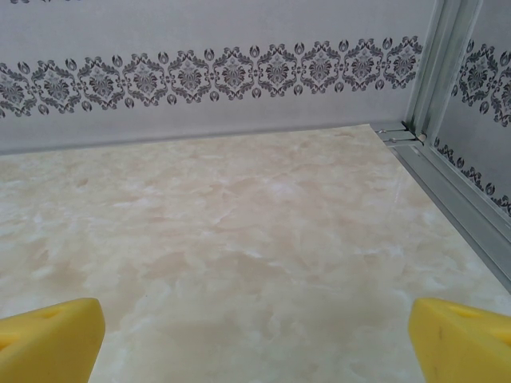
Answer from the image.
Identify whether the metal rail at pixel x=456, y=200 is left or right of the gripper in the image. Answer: right
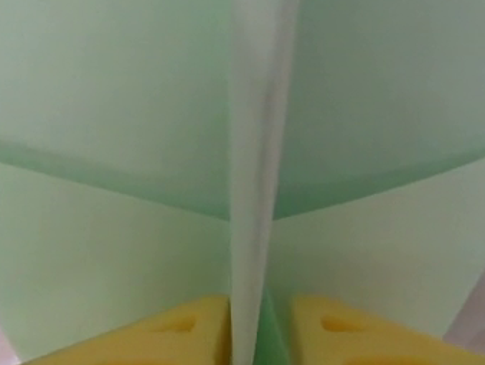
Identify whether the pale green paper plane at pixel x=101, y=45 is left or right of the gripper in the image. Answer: left
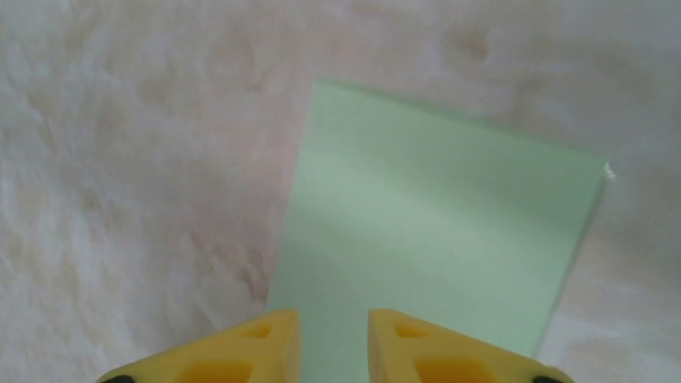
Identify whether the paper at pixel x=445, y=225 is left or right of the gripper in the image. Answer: right
